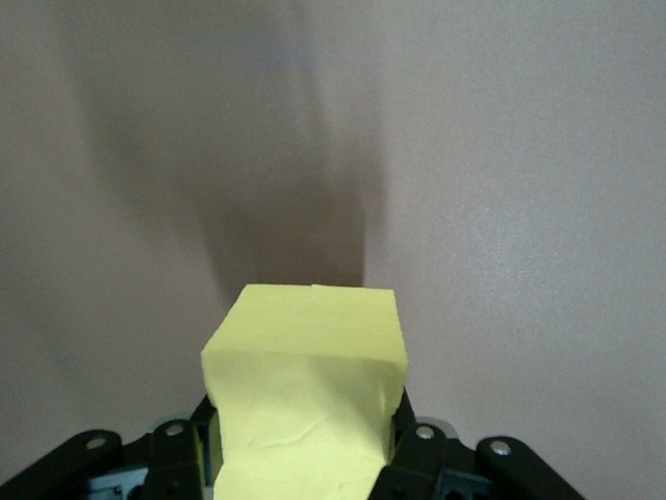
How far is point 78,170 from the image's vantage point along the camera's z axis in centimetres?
21.6

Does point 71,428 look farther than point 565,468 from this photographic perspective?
Yes

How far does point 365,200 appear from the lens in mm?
202

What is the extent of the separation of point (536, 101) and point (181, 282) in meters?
0.204

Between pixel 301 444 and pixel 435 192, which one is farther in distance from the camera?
pixel 435 192

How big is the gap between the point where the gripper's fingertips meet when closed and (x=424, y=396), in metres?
0.094

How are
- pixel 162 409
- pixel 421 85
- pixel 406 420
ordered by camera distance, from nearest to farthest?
pixel 406 420
pixel 421 85
pixel 162 409

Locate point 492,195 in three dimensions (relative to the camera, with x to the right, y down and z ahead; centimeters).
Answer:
(7.6, -2.8, 19.4)

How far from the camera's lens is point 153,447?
107 mm

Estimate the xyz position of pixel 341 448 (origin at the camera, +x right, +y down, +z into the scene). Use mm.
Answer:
(2, 62, 128)

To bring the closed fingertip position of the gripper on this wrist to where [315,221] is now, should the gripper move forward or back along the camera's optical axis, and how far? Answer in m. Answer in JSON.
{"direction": "forward", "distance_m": 0.045}

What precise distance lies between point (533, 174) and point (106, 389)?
28.4cm

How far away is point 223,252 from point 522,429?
0.199 metres

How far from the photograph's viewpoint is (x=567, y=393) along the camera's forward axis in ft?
0.725

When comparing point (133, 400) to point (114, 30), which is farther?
point (133, 400)

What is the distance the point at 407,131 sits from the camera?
0.190 meters

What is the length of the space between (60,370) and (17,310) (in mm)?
46

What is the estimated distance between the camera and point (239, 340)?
0.128m

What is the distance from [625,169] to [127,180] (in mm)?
246

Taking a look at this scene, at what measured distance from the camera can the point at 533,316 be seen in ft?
0.689

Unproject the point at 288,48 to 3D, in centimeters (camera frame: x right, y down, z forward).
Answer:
(-2.2, -9.5, 18.4)

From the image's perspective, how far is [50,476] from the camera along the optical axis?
0.303 feet

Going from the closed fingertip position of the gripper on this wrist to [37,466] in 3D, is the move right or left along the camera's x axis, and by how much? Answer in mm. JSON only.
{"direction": "left", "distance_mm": 61}

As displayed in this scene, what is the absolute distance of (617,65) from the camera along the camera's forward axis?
0.171m

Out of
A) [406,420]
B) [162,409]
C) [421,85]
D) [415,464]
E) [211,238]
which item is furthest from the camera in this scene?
[162,409]

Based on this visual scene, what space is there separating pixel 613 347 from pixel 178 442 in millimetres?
214

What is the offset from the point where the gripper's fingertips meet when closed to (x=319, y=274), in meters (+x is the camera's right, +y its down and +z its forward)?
(0.002, -0.051, 0.054)
